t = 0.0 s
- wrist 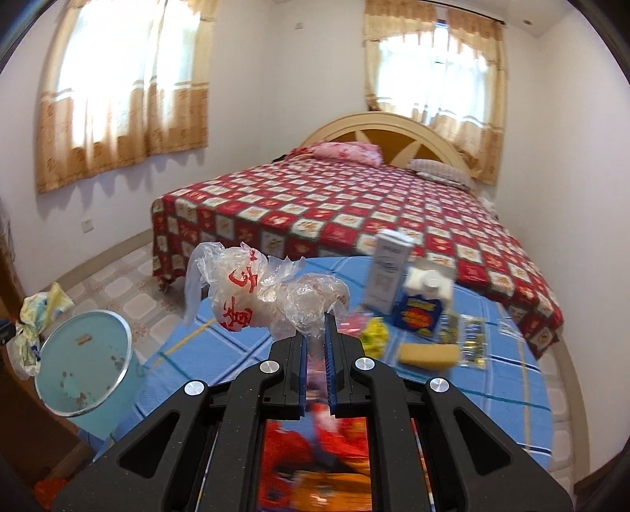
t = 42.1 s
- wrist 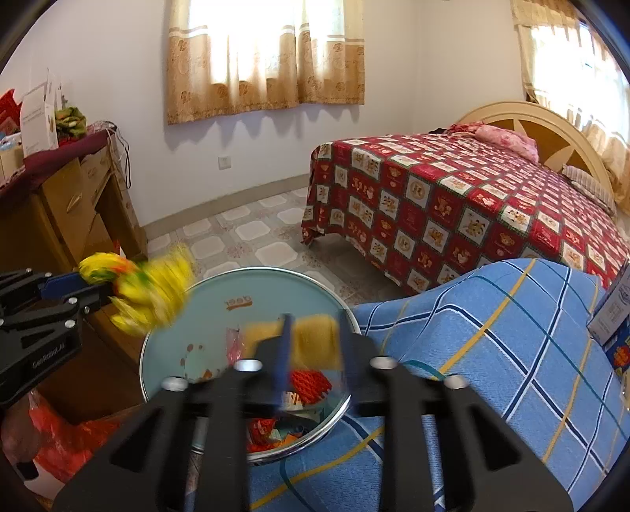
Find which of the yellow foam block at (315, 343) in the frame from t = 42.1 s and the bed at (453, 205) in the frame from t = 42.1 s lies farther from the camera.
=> The more distant is the bed.
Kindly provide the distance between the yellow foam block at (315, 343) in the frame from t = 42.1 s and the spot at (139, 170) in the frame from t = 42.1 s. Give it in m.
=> My estimate is 1.592 metres.
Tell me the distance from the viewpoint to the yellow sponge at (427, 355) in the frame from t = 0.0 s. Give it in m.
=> I'd say 0.277 metres.
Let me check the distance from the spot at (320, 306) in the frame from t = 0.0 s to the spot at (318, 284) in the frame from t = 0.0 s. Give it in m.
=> 0.014 metres or so.
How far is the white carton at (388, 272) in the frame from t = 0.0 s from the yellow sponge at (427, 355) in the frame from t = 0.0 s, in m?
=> About 0.138 metres apart.
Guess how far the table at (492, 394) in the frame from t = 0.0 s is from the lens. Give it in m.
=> Estimated at 0.229 metres.
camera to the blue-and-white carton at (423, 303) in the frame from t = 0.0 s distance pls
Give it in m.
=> Depth: 0.330 metres.
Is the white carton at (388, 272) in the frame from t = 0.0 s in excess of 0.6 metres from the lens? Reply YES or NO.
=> NO
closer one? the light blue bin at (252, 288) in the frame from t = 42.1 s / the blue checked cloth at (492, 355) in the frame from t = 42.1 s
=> The blue checked cloth is closer to the camera.
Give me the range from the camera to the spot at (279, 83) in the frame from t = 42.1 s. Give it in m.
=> The spot at (279, 83) in the frame from t = 42.1 s sits about 1.306 metres away.
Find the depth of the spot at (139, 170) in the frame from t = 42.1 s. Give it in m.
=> Its depth is about 1.146 metres.
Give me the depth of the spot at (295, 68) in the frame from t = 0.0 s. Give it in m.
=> Somewhere near 2.199 metres.
